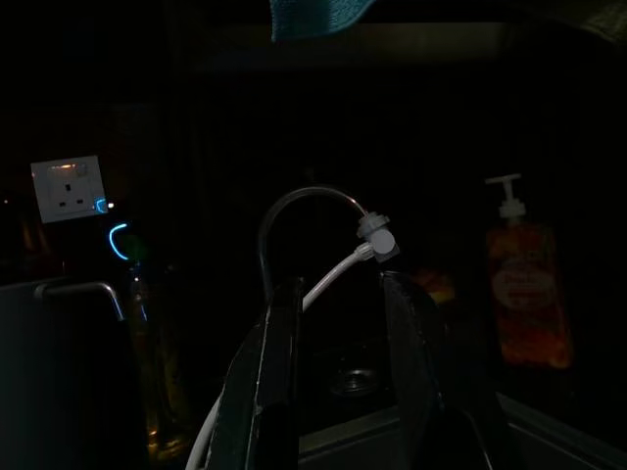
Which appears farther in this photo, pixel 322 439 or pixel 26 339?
pixel 322 439

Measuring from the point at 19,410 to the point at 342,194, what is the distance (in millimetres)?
408

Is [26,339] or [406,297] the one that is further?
[26,339]

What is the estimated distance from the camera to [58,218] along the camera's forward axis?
51.6cm

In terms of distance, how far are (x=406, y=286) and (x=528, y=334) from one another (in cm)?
57.3

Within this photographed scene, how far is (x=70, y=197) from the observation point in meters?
0.520

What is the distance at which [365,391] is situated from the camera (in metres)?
0.603

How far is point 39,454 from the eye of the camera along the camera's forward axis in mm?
390

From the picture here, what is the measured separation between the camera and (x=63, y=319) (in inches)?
16.33

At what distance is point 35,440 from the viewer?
39.0cm

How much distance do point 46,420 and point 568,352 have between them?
647 millimetres

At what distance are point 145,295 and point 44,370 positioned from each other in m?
0.126

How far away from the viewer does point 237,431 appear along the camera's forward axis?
0.061 meters

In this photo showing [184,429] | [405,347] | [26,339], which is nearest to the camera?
[405,347]

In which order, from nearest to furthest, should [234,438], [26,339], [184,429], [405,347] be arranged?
1. [234,438]
2. [405,347]
3. [26,339]
4. [184,429]

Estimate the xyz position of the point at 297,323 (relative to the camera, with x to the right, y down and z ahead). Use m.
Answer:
(-0.003, 0.020, 0.083)

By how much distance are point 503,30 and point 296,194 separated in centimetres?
42.3

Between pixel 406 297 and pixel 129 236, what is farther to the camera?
pixel 129 236

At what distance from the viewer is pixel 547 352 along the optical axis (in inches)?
22.05

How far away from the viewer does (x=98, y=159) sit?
532 millimetres

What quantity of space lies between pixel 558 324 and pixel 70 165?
69.8cm

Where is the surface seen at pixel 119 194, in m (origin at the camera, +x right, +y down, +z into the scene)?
(-0.264, -0.047, 0.537)

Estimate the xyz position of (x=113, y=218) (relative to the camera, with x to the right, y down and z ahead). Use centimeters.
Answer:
(-27.0, -1.4, 53.4)
